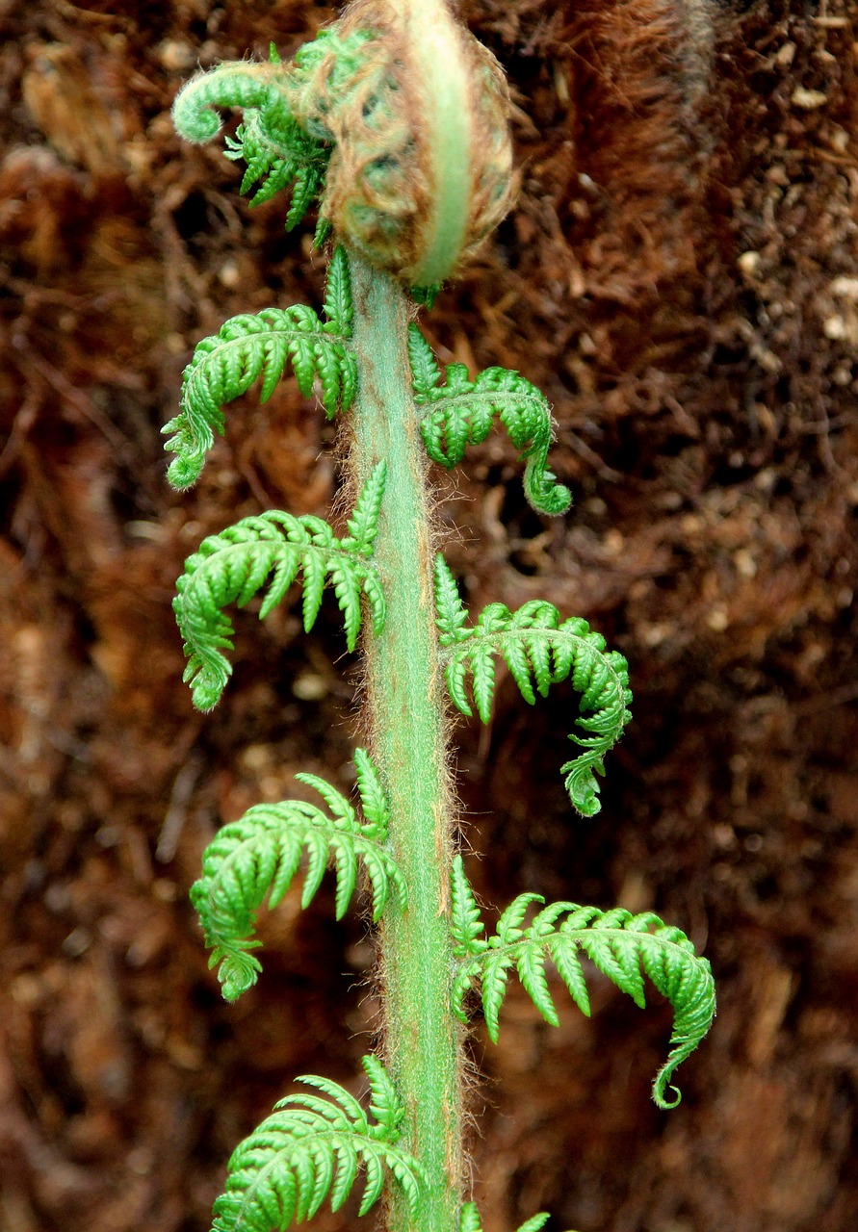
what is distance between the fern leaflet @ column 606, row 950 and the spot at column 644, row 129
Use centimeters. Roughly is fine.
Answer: ~22 centimeters
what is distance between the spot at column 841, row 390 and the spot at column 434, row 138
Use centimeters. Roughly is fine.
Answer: ~17 centimeters
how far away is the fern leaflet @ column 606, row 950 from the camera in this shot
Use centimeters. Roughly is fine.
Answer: ~32 centimeters
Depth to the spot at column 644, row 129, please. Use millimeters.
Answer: ~406 millimeters
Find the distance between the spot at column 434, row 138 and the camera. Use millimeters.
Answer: ~302 millimeters
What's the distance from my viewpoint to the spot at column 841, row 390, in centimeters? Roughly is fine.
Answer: ~43 centimeters
